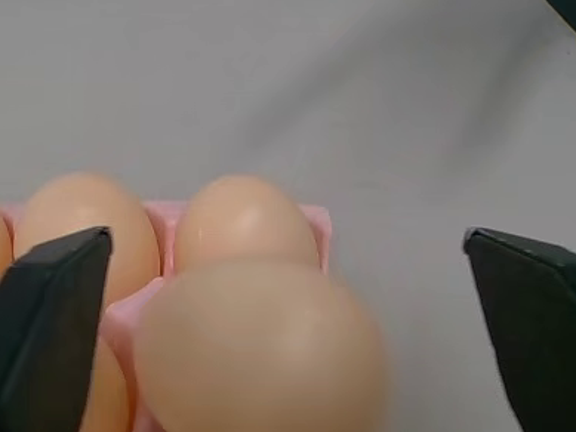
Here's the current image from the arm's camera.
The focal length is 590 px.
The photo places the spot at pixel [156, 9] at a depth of 14 in.
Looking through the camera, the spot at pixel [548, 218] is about 8 in away.
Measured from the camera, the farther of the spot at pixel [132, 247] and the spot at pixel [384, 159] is the spot at pixel [384, 159].
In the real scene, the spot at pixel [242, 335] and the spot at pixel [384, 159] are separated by 6 in, point to point.
